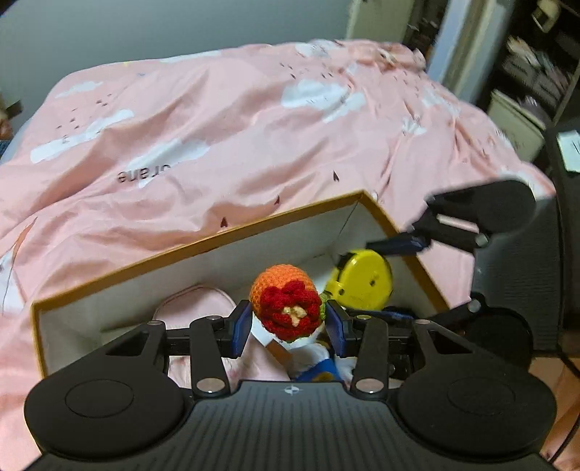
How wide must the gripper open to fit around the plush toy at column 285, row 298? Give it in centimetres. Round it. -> ~3 centimetres
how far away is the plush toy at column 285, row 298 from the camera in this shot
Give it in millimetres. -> ~132 millimetres
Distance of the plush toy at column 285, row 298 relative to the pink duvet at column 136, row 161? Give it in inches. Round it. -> ~14 inches
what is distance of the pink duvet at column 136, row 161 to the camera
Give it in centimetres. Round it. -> ~34 centimetres
